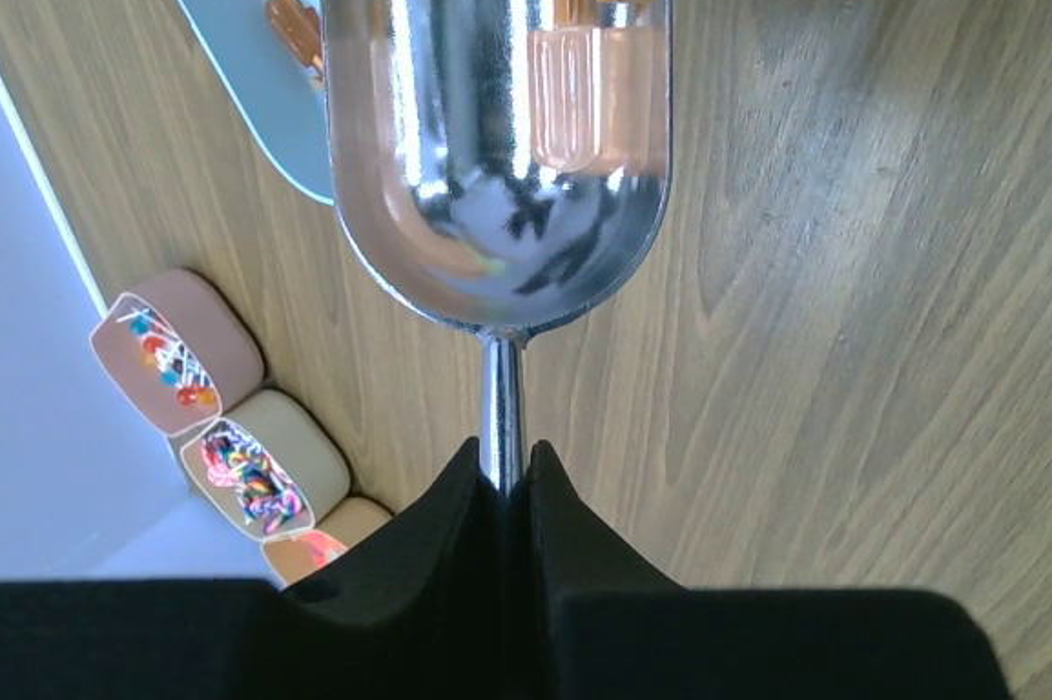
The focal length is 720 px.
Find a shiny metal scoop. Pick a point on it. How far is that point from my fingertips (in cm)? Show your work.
Where the fingertips would meet: at (508, 450), depth ≈ 14.9 cm
Shiny metal scoop: at (500, 42), depth ≈ 11.0 cm
Forward = object depth − fingertip depth = 11.0 − 14.9 = -3.9 cm
Right of the fingertips ≈ 0.0 cm
Down from the fingertips ≈ -6.8 cm
Distance = √(forward² + right² + down²) = √((-3.9)² + 0.0² + (-6.8)²) = 7.8 cm
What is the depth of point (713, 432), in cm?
29.5
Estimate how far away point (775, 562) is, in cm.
31.8
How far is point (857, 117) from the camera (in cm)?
19.6
